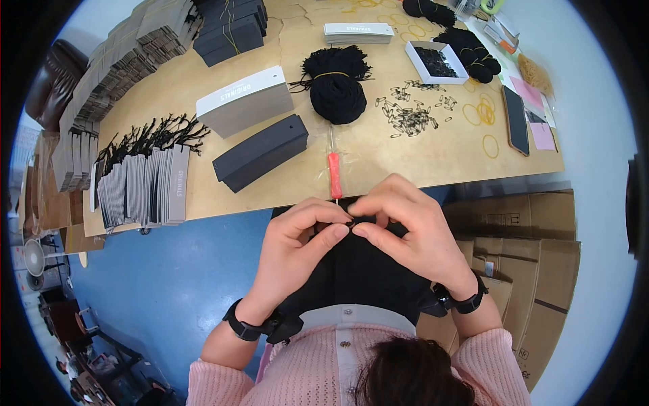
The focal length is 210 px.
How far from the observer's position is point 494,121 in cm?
29.9

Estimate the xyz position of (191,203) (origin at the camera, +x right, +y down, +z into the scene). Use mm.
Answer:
(-228, -8, 299)

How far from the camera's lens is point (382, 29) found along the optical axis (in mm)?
271

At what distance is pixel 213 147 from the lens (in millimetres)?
299

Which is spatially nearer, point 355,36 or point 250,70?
point 355,36

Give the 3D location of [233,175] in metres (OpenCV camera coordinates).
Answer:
(-0.121, -0.042, 0.251)

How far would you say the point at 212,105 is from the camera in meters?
0.218

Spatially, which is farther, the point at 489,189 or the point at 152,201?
the point at 489,189

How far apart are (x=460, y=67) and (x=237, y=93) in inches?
16.31

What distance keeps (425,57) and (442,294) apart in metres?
0.427

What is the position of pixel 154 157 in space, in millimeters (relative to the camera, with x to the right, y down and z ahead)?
(-308, -91, 270)

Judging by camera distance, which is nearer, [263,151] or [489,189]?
[263,151]

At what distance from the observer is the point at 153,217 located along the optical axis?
267 millimetres

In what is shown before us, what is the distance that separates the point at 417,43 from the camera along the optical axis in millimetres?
295

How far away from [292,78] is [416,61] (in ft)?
0.769

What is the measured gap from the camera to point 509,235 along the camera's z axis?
54.9 cm

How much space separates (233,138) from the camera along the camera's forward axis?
0.297 metres

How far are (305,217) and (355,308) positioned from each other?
24.8 cm

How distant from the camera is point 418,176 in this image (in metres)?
0.293

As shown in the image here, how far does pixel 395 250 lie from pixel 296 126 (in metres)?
0.182

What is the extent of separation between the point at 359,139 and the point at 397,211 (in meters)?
0.159

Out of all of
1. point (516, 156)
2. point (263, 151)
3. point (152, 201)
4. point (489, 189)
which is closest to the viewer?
point (263, 151)

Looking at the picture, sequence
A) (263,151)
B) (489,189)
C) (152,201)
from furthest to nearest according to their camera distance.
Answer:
1. (489,189)
2. (152,201)
3. (263,151)
